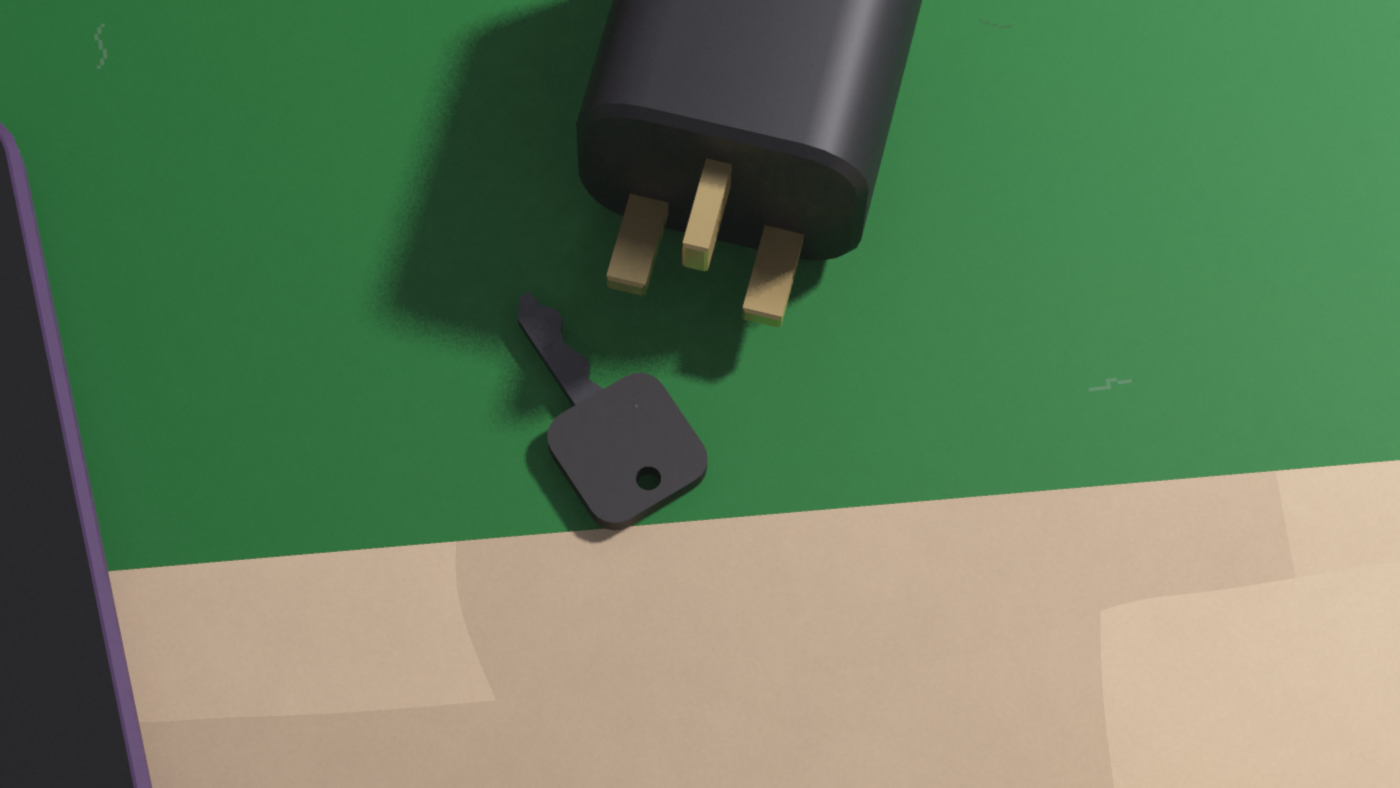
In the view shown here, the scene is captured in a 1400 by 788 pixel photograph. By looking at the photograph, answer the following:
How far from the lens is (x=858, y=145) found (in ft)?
1.539

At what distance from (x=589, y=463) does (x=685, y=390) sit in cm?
2.1

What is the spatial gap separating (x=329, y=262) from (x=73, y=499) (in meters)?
0.058

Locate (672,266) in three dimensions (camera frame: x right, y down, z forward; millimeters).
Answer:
(-4, -21, 501)

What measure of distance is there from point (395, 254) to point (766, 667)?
0.091m

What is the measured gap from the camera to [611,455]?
484 millimetres

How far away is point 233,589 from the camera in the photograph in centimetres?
47.9

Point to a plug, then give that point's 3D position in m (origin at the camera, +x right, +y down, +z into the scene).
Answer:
(741, 130), at (0.006, -0.040, 0.466)

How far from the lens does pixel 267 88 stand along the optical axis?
1.679 feet

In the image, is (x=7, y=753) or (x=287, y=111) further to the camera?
(x=287, y=111)

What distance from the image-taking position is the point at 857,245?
0.493 m

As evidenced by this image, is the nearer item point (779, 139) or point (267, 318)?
point (779, 139)

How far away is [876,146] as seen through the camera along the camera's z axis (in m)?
0.474

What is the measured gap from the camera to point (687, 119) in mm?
467

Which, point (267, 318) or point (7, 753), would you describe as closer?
point (7, 753)

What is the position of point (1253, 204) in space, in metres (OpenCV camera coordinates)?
(0.090, -0.031, 0.506)

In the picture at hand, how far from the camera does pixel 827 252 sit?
0.495 meters

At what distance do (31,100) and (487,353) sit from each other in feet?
0.289
